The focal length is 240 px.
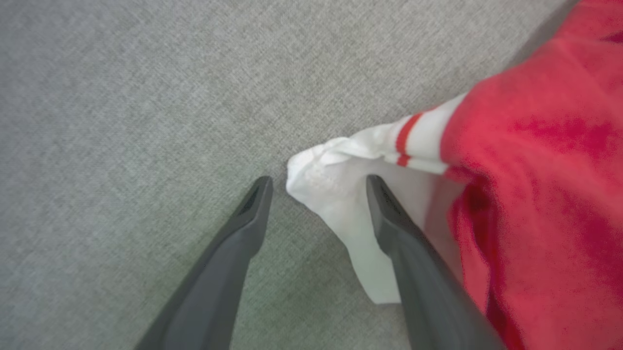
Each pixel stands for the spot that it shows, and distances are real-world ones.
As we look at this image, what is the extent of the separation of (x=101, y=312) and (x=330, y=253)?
105mm

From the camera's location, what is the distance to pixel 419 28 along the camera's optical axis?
11.2 centimetres

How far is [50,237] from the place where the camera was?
0.317 ft

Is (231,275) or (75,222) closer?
(231,275)

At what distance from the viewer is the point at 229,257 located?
6.8 centimetres

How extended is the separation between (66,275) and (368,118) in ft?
0.50

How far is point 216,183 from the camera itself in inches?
4.07

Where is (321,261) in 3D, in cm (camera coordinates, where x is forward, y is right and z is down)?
(11.0, 0.5, 4.4)

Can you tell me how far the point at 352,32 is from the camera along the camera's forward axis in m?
0.11

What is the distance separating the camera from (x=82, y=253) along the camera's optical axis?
0.322ft

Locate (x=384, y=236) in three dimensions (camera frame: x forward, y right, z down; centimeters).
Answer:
(8.3, 2.6, 2.5)

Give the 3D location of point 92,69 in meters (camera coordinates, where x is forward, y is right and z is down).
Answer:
(0.098, -0.094, -0.042)

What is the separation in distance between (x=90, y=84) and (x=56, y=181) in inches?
1.74

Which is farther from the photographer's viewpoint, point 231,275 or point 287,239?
point 287,239

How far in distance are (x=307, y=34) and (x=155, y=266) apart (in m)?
0.12

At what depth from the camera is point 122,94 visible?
3.89 inches

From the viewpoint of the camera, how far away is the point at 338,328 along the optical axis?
11.3 cm

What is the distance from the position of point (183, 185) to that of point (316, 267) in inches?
2.74

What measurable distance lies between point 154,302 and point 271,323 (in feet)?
0.17

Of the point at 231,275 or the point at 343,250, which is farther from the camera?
the point at 343,250

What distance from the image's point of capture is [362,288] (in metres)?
0.11
